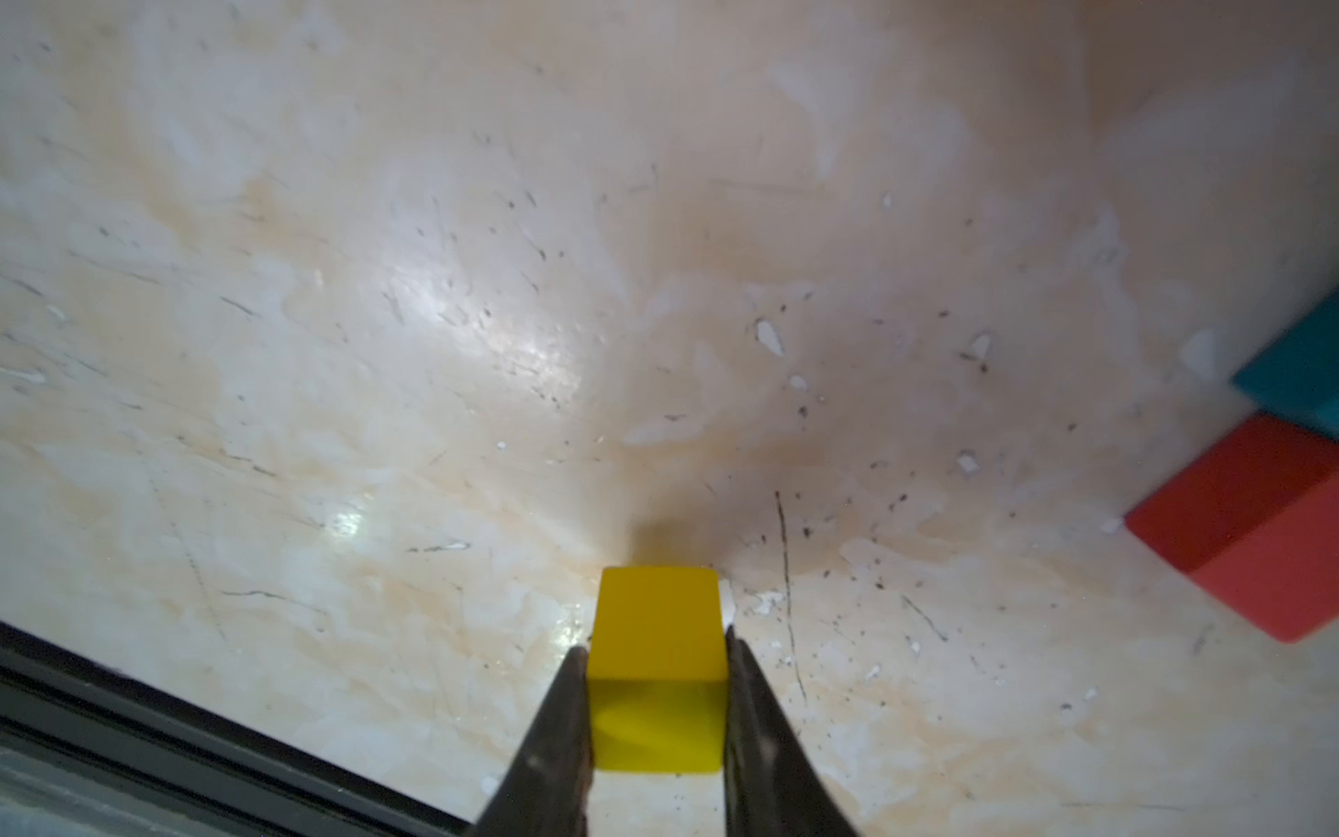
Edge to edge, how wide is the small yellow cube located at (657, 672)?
2.6 cm wide.

